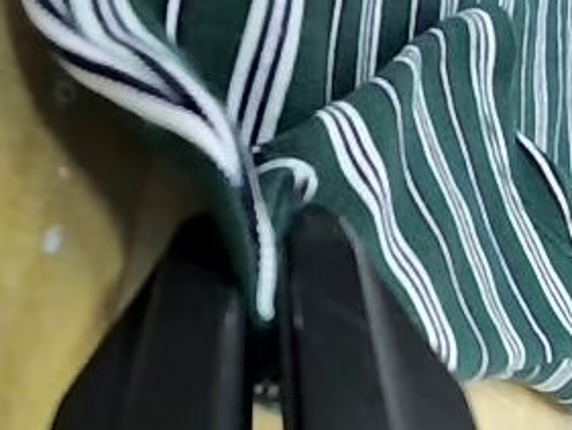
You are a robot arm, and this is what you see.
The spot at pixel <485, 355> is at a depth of 17.8 cm.
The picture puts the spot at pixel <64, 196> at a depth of 9.3 cm.
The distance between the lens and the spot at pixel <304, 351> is 6.5 cm.
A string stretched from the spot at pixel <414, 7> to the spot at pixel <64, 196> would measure 10.9 cm.
